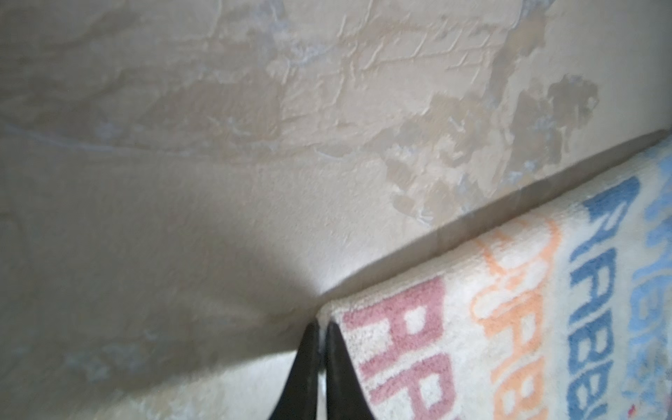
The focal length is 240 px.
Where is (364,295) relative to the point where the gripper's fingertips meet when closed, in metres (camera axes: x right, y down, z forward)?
(0.017, -0.015, 0.002)

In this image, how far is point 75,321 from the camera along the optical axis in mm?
70

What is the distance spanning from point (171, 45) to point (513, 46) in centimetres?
13.0

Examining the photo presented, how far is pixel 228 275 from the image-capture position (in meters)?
0.08

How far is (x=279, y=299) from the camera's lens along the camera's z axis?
3.48 inches

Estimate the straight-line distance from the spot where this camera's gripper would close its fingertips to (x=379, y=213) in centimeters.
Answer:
5.2

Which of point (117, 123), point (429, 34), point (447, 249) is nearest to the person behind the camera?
point (117, 123)

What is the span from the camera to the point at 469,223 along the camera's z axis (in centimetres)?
11.0

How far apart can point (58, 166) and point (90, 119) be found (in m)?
0.01

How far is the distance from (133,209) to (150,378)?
0.06m

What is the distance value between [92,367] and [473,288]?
0.15 meters

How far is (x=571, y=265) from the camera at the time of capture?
0.13 m

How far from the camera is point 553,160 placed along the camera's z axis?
11.9 cm

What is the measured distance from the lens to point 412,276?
101 millimetres

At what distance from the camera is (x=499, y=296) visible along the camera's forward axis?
115 millimetres

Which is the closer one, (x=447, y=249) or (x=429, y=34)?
(x=429, y=34)

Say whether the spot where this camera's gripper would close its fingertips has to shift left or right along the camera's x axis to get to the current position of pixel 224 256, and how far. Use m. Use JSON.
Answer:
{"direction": "left", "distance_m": 0.033}

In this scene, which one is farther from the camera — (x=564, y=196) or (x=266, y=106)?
(x=564, y=196)

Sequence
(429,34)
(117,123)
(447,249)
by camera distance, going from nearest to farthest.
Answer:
(117,123) < (429,34) < (447,249)

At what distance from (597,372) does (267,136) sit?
0.826 feet

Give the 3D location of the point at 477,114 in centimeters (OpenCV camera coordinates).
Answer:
(6.6, -3.5, 10.0)

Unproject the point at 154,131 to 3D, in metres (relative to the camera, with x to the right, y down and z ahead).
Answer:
(-0.049, -0.019, 0.068)

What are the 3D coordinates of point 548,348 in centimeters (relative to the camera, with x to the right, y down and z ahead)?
(13.1, 7.9, 13.6)

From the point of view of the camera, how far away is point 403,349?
0.10 m

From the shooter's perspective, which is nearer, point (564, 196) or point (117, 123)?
point (117, 123)

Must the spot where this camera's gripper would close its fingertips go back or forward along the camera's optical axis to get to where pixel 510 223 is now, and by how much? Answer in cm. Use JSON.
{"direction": "forward", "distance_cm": 2.3}

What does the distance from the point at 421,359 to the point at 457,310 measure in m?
0.03
